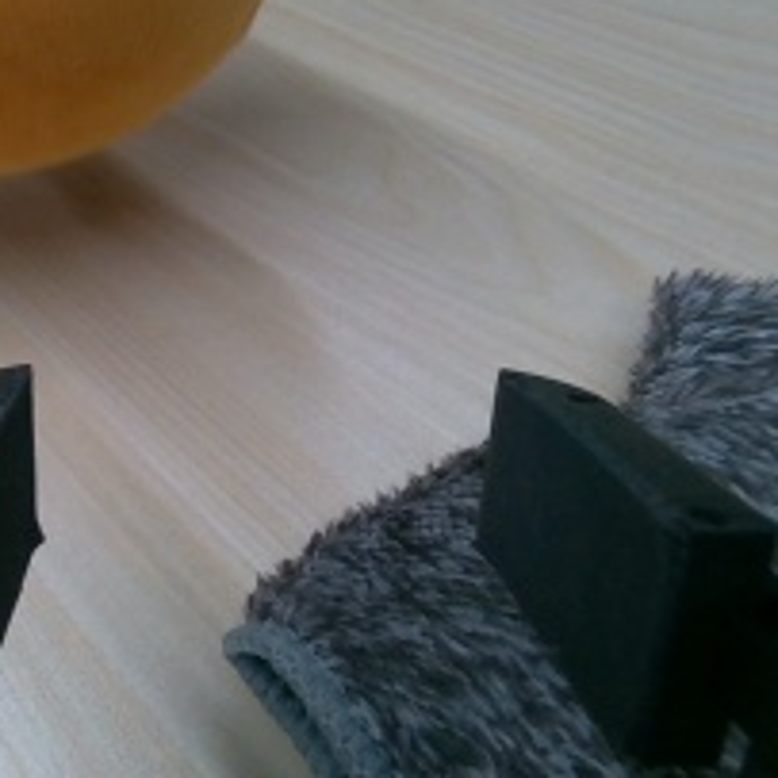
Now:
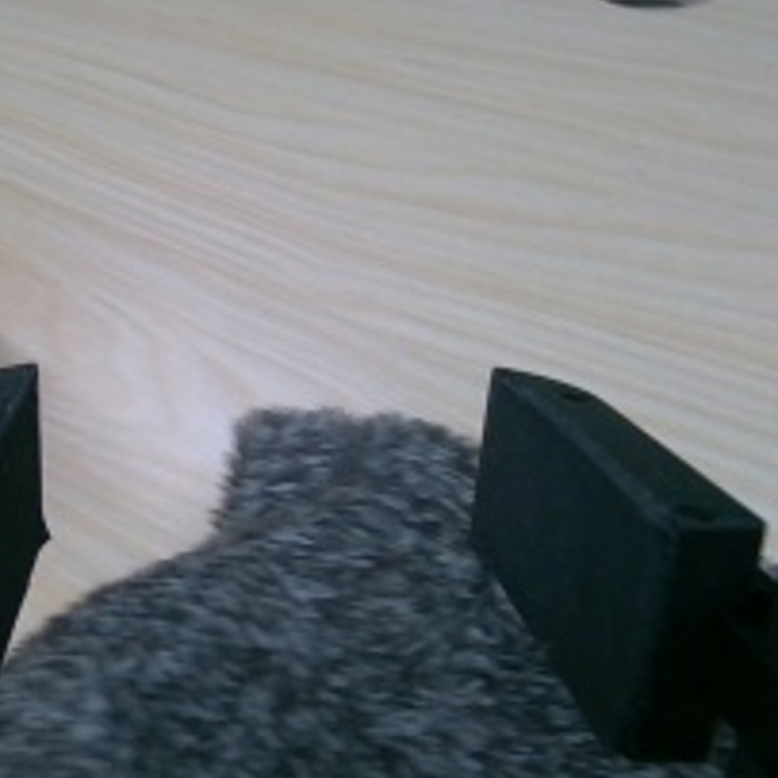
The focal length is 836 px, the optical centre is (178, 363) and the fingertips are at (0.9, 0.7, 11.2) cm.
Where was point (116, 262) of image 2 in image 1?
[455, 113]
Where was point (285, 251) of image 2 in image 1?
[664, 122]
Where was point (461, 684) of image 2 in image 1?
out of view
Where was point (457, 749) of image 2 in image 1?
out of view
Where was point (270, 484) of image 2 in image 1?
[707, 352]
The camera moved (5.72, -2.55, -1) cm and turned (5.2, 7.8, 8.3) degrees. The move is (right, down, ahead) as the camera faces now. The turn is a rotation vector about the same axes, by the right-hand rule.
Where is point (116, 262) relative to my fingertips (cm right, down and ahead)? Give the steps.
Match in image 1: (455, 113)
Lens distortion: small
With the camera's turn undone = (455, 113) rotated by (-5.2, -7.8, -8.3) degrees = (298, 173)
Shift in x = 298 − 116 = 182 px
Pixels from centre = 298 − 178 = 120 px
Depth = (focal length × move right − pixels from centre × move ahead) ÷ shift = (836 × 5.72 − 120 × (-1)) ÷ 182 = (4781.92 − (-120)) ÷ 182 = 4901.92 ÷ 182 = 26.9 cm
Right of the camera = (x − centre x) × depth ÷ focal length = (116 − 178) × 26.9 ÷ 836 = -2.0 cm
Down from the camera = (y − centre y) × depth ÷ focal length = (262 − 363) × 26.9 ÷ 836 = -3.2 cm
From the fingertips = (right, down, depth) − fingertips = (-2.0, -3.2, 26.9) − (0.9, 0.7, 11.2) = (-2.9, -3.9, 15.7) cm
Between the fingers? no
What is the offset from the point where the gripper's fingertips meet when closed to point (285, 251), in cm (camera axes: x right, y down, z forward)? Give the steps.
Match in image 1: (664, 122)
Lens distortion: small
With the camera's turn undone = (664, 122) rotated by (-5.2, -7.8, -8.3) degrees = (483, 161)
Shift in x = 483 − 285 = 198 px
Pixels from centre = 483 − 178 = 305 px
Depth = (focal length × move right − pixels from centre × move ahead) ÷ shift = (836 × 5.72 − 305 × (-1)) ÷ 198 = (4781.92 − (-305)) ÷ 198 = 5086.92 ÷ 198 = 25.7 cm
Right of the camera = (x − centre x) × depth ÷ focal length = (285 − 178) × 25.7 ÷ 836 = 3.3 cm
Down from the camera = (y − centre y) × depth ÷ focal length = (251 − 363) × 25.7 ÷ 836 = -3.4 cm
From the fingertips = (right, down, depth) − fingertips = (3.3, -3.4, 25.7) − (0.9, 0.7, 11.2) = (2.4, -4.1, 14.5) cm
Between the fingers? no
